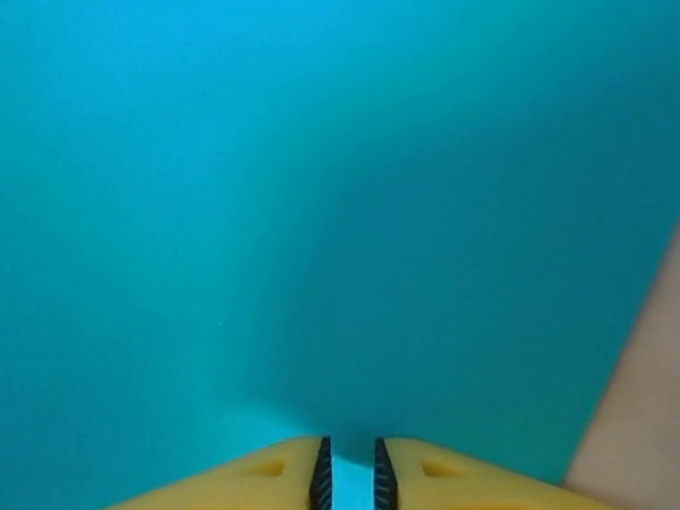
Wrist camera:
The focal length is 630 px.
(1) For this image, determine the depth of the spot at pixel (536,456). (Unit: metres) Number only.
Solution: 0.077
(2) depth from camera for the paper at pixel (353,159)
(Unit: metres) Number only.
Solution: 0.079
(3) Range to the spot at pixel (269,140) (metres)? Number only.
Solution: 0.086
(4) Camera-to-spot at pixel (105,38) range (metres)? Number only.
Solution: 0.096
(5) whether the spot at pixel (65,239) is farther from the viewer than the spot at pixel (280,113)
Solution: Yes.
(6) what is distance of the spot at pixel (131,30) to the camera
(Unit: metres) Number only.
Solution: 0.093
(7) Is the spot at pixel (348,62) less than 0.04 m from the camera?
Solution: No.
